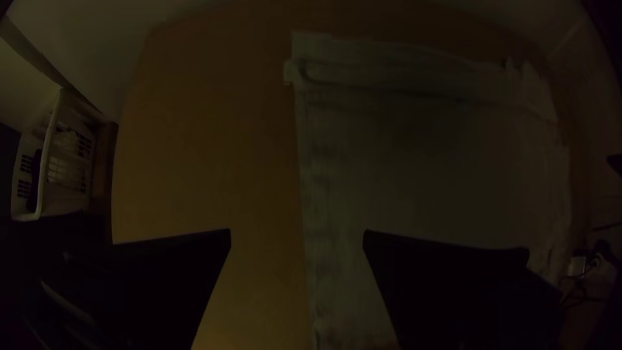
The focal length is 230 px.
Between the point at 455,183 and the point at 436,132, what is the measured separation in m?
0.070

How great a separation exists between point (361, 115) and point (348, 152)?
5.2cm

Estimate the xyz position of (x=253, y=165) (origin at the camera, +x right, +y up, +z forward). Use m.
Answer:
(-0.050, 0.014, 0.255)

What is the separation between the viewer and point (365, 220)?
231 millimetres

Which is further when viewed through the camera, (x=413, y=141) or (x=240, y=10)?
(x=240, y=10)

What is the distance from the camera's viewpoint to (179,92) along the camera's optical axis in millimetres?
288

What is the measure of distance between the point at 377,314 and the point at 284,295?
0.353 feet

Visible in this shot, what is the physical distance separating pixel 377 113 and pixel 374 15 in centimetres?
21.7

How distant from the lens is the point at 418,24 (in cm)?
29.6

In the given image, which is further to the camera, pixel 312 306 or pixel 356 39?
pixel 356 39

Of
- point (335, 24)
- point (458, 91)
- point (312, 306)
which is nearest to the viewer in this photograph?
point (312, 306)

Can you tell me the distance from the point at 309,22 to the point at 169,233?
376 mm

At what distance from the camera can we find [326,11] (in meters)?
0.309

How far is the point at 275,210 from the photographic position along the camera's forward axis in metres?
0.242

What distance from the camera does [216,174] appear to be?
10.07 inches

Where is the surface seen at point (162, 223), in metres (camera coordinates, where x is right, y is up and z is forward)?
(-0.170, -0.059, 0.244)

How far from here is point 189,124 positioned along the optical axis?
0.897 feet

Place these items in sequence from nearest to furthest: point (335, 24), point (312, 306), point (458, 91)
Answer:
point (312, 306)
point (458, 91)
point (335, 24)

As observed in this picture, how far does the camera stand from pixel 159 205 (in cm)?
24.9

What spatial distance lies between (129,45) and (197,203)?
479 millimetres

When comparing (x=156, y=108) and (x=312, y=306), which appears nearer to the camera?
(x=312, y=306)

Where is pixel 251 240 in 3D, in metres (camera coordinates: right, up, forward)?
(-0.050, -0.068, 0.235)

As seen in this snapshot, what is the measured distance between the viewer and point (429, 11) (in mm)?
307
